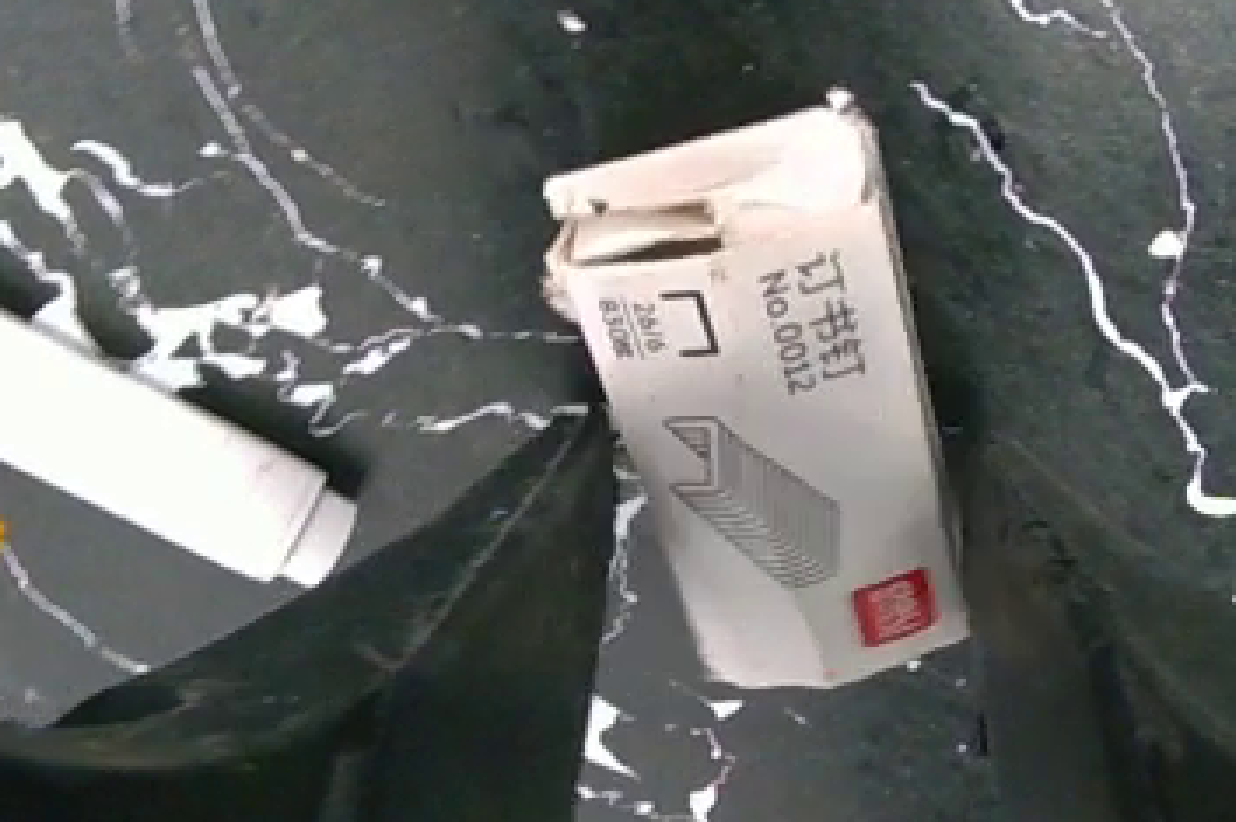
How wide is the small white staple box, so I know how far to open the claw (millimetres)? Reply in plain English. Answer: Close to 29 mm.
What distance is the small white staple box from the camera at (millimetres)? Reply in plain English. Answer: I'd say 126 mm.
